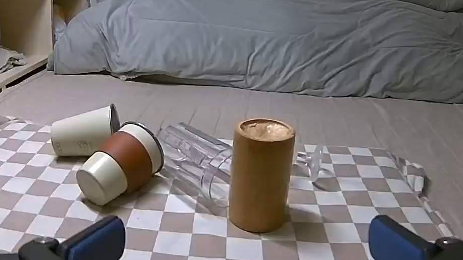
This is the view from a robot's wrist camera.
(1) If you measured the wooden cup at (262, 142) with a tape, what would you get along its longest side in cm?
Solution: 13.5cm
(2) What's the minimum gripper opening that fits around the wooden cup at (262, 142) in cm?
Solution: 6.6cm
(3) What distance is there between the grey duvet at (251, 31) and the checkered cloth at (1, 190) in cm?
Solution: 93.6cm
